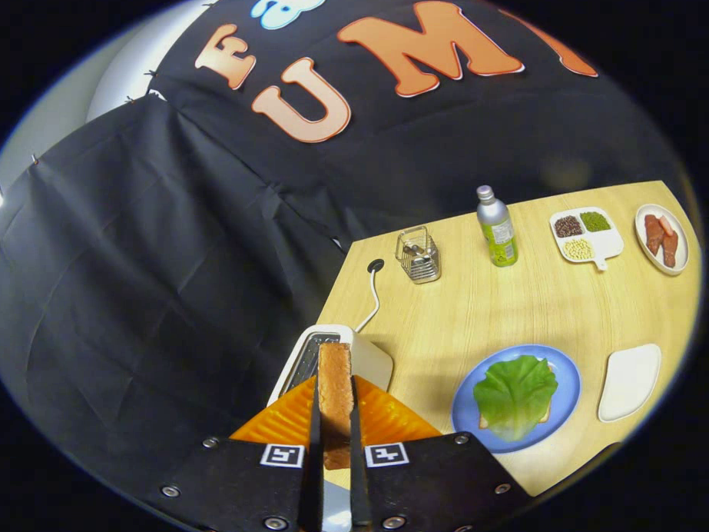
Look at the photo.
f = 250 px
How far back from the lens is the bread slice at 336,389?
4.2 in
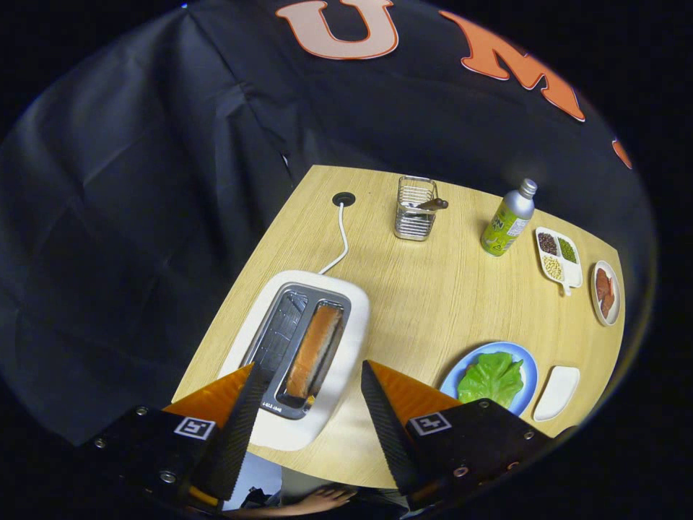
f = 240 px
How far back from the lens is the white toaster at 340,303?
8.8 in
